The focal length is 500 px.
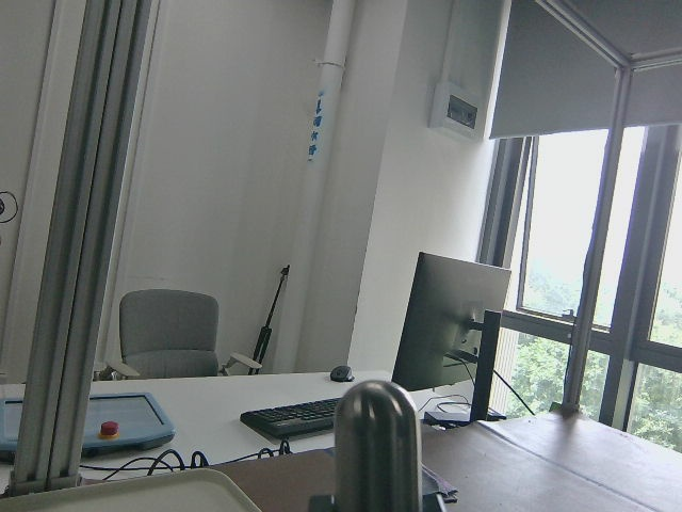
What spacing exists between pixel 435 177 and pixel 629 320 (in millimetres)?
1218

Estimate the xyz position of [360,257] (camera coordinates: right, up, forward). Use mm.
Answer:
(97, 7, 2506)

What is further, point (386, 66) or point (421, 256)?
point (386, 66)

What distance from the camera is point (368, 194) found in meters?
2.507

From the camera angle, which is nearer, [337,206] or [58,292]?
[58,292]

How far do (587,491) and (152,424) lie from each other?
808 mm

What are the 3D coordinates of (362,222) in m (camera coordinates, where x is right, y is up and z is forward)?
(0.108, 0.185, 2.514)

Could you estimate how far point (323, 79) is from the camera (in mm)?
2686

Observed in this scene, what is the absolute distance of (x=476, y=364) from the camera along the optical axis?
1354 mm

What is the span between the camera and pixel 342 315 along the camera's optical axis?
2.562 meters

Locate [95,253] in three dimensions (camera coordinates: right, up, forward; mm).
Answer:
(-272, 6, 547)

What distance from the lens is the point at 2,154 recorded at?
2.112 meters

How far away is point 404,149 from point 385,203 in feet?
0.986

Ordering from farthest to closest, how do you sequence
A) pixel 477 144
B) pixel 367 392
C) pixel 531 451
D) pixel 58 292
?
pixel 477 144, pixel 531 451, pixel 58 292, pixel 367 392

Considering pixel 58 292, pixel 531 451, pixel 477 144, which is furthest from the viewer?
pixel 477 144

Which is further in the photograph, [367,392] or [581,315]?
[581,315]

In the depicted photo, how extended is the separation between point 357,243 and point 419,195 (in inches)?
18.06

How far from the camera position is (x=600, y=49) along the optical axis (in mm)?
1202

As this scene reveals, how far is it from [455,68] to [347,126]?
0.691 meters

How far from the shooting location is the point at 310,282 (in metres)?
2.754

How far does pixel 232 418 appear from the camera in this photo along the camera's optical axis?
1.152 meters

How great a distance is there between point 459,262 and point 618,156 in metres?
0.494

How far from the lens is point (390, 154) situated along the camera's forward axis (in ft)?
8.226
